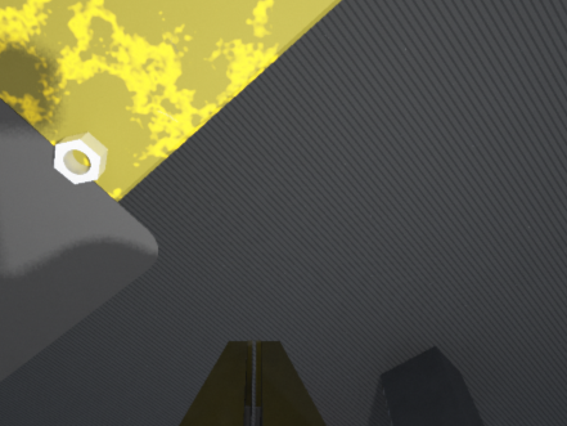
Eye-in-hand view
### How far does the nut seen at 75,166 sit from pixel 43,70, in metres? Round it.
~0.04 m

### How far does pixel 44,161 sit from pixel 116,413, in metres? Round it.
~1.85 m

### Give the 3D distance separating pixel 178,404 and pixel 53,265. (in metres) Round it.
~1.69 m

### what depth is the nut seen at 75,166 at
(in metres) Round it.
~0.20 m

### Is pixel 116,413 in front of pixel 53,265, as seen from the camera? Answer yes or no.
no

